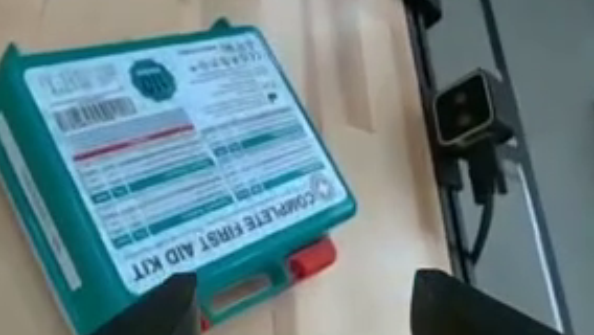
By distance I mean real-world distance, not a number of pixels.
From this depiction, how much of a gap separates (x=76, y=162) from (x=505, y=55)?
266.0 cm

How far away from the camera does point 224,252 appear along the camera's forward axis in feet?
0.902

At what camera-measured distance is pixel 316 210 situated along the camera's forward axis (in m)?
0.318

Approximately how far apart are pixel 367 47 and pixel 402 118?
5.9 cm

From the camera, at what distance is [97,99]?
270 mm

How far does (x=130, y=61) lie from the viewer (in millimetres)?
289

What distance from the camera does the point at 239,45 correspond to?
1.113 ft

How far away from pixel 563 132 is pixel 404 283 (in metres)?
2.519

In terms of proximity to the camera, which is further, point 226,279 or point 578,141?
point 578,141

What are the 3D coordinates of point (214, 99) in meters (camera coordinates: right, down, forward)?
(-0.038, -0.031, 0.309)

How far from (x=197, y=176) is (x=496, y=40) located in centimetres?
264.0

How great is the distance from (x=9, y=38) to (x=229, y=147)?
0.120m

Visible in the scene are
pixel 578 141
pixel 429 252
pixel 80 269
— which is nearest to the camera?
pixel 80 269

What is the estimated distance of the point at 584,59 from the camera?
3188 millimetres

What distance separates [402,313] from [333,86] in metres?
0.154

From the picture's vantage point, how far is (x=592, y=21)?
3.485 meters

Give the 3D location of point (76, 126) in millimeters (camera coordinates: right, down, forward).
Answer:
(-86, -16, 257)

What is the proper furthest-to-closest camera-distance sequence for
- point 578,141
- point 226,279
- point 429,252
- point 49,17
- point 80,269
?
point 578,141 → point 429,252 → point 49,17 → point 226,279 → point 80,269

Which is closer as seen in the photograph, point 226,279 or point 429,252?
point 226,279

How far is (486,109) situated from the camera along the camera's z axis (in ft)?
1.497

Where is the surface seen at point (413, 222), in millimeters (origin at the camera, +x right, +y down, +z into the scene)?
(74, 36, 440)

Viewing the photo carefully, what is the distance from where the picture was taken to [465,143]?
1.530 feet

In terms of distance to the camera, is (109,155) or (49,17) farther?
(49,17)
